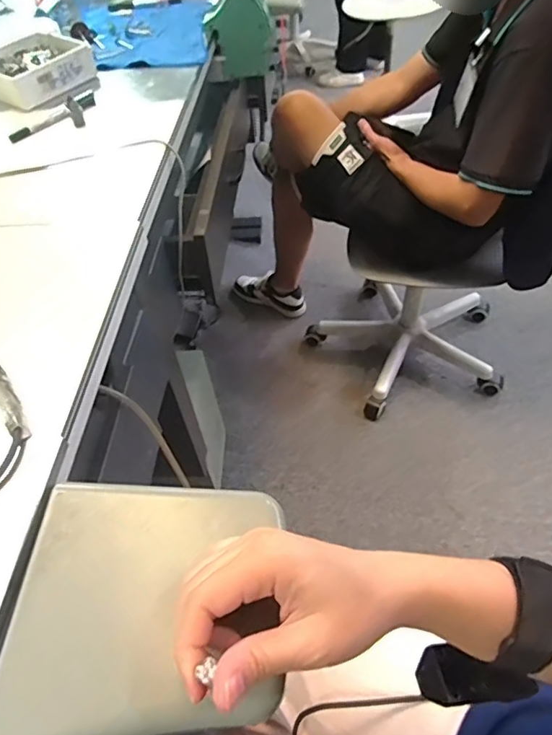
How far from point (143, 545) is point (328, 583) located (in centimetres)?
12.7

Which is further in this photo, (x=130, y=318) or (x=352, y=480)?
(x=352, y=480)

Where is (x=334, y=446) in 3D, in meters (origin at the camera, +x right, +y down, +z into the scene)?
(0.154, 0.209, 1.318)

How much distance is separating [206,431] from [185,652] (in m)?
0.957

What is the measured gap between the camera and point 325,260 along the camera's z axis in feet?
6.054

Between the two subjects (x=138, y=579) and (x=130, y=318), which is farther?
(x=130, y=318)

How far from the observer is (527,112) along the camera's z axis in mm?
764

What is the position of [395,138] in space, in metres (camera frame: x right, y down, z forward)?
(0.267, -0.511, 1.149)

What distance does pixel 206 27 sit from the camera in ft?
2.935

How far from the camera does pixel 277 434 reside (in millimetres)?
1338

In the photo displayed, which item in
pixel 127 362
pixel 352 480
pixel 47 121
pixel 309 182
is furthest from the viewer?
pixel 352 480

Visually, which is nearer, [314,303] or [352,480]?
[352,480]

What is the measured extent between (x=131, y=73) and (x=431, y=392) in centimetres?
104.9

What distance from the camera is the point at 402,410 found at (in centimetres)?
137.5

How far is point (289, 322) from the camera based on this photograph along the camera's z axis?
5.450 feet

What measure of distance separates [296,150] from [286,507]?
0.830 m

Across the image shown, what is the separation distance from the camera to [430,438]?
1.331 metres

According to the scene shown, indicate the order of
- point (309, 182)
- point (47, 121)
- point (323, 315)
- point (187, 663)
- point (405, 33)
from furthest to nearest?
point (405, 33) > point (323, 315) > point (309, 182) > point (47, 121) > point (187, 663)

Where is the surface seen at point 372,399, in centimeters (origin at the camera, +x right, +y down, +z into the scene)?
(26.0, 8.7, 135.3)

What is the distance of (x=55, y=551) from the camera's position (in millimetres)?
283

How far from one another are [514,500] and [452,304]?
2.135ft

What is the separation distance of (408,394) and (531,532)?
451mm

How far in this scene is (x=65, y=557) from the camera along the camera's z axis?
0.283 m
